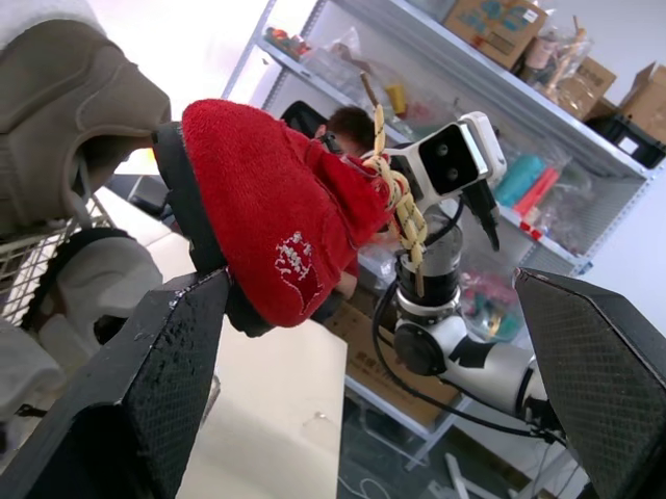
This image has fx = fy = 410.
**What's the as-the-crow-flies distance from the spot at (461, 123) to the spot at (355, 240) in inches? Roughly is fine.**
6 in

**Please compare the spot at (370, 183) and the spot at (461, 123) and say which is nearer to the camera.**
The spot at (370, 183)

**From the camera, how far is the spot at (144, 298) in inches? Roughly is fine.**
3 in

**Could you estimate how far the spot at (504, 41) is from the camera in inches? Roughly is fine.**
58 in

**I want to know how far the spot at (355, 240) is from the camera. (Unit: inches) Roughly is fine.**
6 in

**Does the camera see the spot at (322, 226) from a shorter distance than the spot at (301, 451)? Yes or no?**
Yes

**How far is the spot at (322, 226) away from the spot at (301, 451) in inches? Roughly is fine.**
16 in

